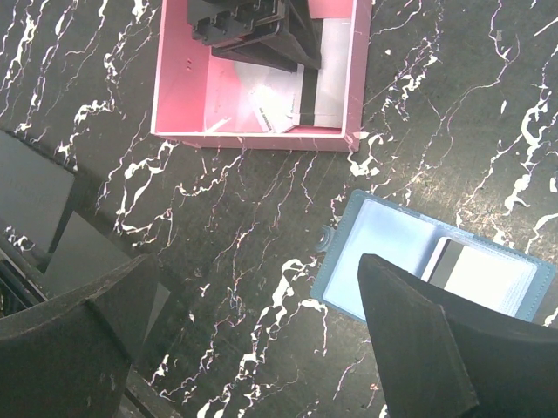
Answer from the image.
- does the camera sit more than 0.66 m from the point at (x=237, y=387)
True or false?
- false
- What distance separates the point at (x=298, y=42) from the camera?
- 0.282 m
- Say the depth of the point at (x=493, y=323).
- 0.075 m
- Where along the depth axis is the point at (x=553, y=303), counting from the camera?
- 0.286 m
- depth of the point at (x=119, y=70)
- 0.432 m
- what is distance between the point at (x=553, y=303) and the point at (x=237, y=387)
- 0.280 m
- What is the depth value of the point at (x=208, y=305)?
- 0.385 m
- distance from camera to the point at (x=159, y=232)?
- 0.408 m
